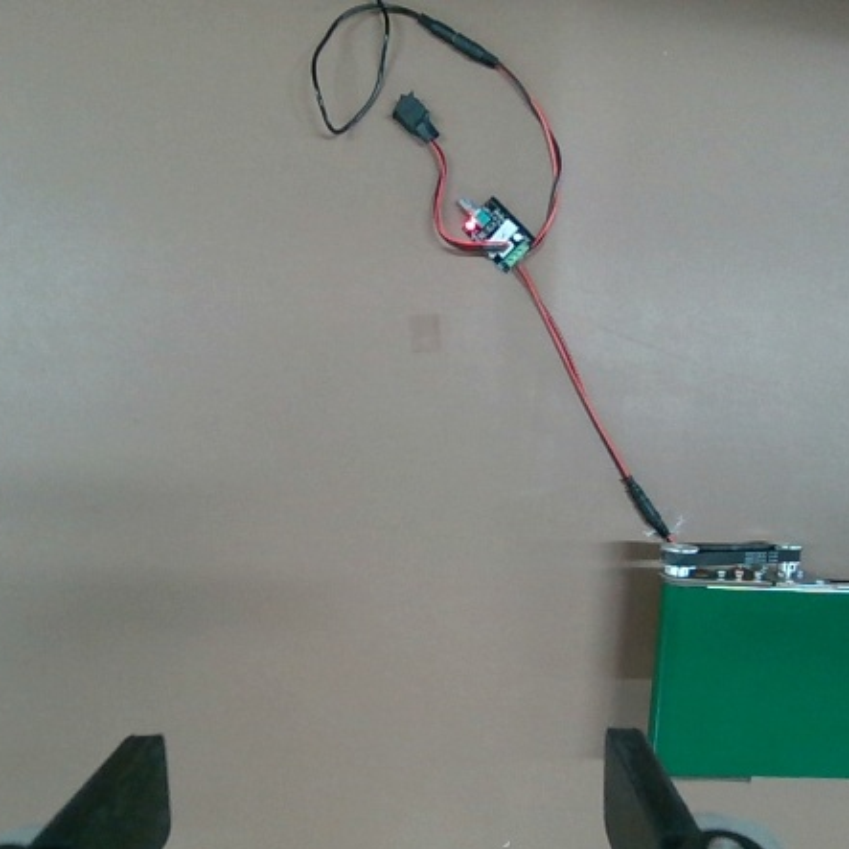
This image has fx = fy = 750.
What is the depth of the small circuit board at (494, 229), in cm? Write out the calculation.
True span: about 6.4 cm
Edges: (464, 199), (522, 257)
Apparent span = sqrt((522 - 464)^2 + (257 - 199)^2) = 82 px
Depth = focal length * true span / apparent span = 750 * 6.4 / 82 = 58.5 cm
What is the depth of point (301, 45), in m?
0.555
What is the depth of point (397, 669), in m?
0.615
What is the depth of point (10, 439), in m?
0.575
